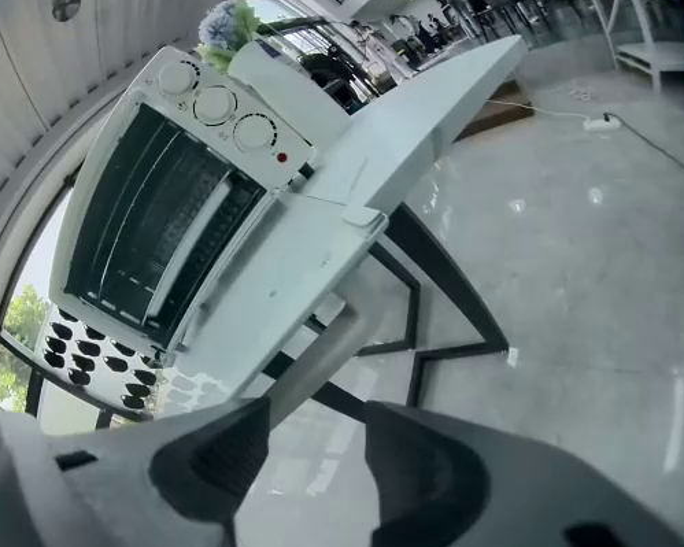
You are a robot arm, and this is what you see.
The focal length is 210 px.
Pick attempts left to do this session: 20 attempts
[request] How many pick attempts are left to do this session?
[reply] There are 20 pick attempts left to do this session.
[request] How far from the oven at (187, 184) is pixel (416, 384), in inches?
[reply] About 33.1 in
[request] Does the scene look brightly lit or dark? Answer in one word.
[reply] Bright
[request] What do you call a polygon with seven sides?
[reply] A heptagon
[request] Which sits closer to the camera, pixel (396, 357) or pixel (416, 384), in this frame?
[reply] Pixel (416, 384)
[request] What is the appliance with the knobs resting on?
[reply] The toaster oven is on a white table with dark legs.
[request] Going by depth from the camera, is pixel (468, 185) the nearer one relative to pixel (454, 359)? True or false?
[reply] False
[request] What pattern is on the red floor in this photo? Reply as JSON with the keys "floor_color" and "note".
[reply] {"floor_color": "grey", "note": "The floor is not red; it is a shiny grey floor."}
[request] Who's closer to the camera, pixel (343, 424) or the oven at (187, 184)?
[reply] The oven at (187, 184)
